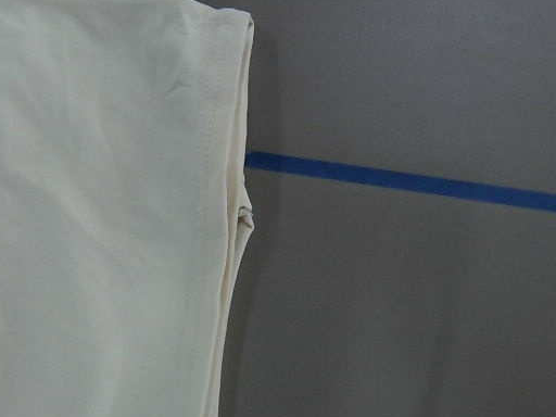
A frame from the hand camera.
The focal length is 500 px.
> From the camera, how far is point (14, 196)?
28.9 centimetres.
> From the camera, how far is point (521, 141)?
27.4 centimetres.
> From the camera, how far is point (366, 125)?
28.0 centimetres.
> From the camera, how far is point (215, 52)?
28.5 centimetres.
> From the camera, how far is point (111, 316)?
27.4 centimetres.
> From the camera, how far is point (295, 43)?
29.0 centimetres.
